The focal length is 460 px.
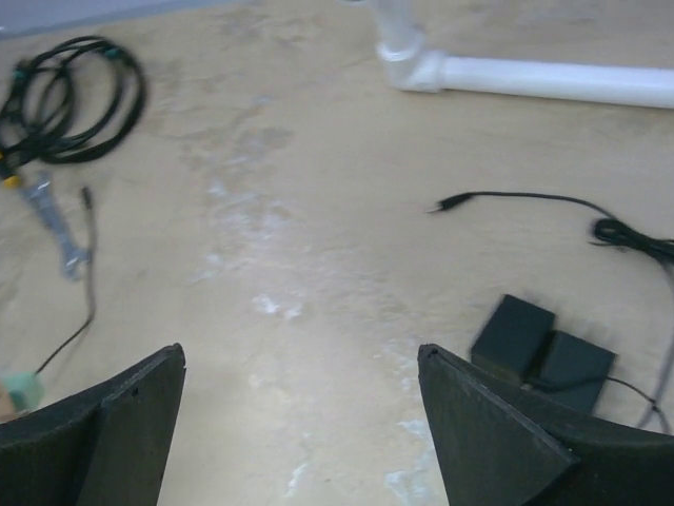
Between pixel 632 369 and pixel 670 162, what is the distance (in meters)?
0.146

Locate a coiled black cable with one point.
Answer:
(74, 100)

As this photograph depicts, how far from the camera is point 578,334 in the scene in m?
0.309

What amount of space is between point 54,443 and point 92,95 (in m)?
0.583

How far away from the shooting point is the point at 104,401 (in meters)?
0.085

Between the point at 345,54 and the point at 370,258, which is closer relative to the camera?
the point at 370,258

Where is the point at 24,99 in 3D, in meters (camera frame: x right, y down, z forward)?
(-0.405, -0.199, 0.565)

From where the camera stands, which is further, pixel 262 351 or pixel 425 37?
pixel 425 37

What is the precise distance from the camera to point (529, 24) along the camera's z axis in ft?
1.292

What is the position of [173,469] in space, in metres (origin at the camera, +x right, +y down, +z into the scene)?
(-0.133, 0.176, 0.359)

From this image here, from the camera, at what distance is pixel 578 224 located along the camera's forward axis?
33.2cm

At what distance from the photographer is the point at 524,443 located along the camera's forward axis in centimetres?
7.7

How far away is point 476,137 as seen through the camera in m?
0.375

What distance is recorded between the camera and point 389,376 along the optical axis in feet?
1.101

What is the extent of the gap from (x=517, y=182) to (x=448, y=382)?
274mm

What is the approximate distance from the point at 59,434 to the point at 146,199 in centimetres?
42.9

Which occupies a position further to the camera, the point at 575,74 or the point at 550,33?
the point at 550,33

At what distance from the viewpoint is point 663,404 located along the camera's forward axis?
0.284 meters
